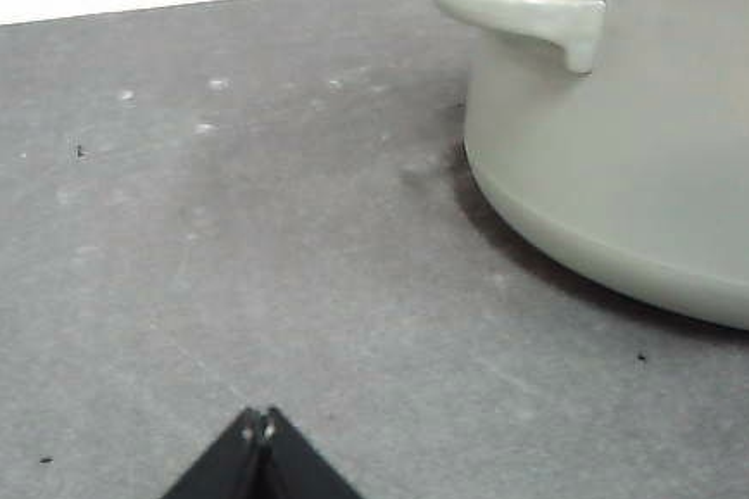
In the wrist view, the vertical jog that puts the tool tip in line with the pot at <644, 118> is 2.9 cm up.
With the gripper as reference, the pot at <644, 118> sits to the right.
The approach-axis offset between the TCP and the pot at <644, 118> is 14.7 cm.
